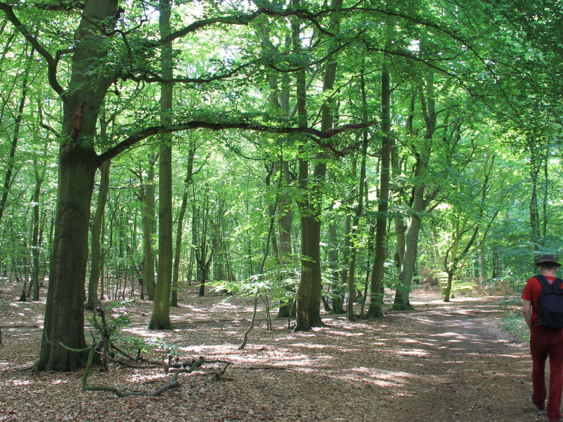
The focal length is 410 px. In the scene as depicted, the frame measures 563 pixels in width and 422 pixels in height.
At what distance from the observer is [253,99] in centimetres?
1657

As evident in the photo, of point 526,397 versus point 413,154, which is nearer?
point 526,397

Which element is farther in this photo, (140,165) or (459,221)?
(459,221)

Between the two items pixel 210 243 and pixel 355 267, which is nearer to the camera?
pixel 355 267

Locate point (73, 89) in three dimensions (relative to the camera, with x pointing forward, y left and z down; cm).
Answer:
(655, 318, -185)

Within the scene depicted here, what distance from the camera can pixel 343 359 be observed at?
783 centimetres

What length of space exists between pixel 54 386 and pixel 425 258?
34.3 m

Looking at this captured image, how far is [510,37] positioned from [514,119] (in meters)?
1.75

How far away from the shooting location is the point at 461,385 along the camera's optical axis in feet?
19.5

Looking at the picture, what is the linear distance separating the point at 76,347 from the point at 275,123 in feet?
15.4

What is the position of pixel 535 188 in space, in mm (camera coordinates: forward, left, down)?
(13562, -8580, -755)

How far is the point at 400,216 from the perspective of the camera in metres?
13.5

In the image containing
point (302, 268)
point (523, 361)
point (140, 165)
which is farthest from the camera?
point (140, 165)

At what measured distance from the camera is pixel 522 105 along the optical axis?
786cm

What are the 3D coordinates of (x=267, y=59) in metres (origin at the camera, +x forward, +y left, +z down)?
(6.29, 0.20, -2.27)

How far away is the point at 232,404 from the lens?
4.70 m

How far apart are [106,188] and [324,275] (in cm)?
728

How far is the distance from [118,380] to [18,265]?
14.0 m

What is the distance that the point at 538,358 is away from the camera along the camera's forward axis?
4.41 meters

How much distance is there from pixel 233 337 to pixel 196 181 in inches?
518

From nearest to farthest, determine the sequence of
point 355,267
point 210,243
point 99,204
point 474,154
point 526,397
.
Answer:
point 526,397 < point 99,204 < point 355,267 < point 474,154 < point 210,243

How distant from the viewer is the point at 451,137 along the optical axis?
18642 mm

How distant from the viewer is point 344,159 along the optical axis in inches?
620
